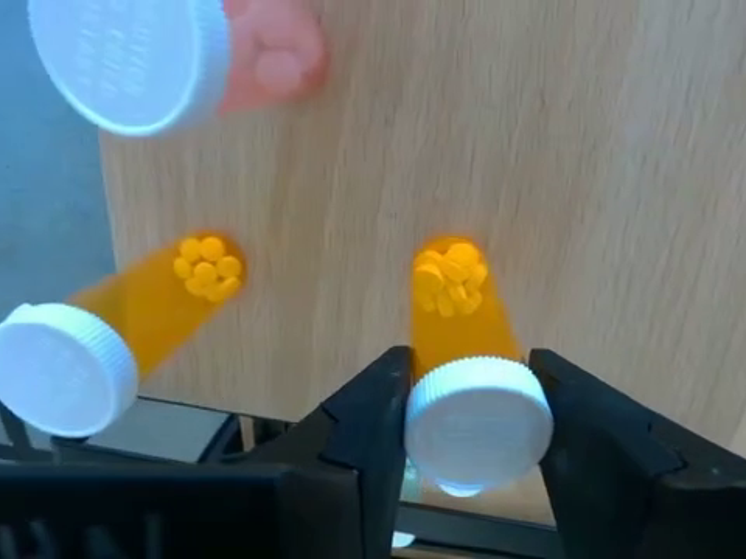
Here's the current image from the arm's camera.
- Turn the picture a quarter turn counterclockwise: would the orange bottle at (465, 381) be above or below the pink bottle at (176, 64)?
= above
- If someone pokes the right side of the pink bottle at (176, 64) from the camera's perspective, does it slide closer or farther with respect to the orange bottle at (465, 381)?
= farther
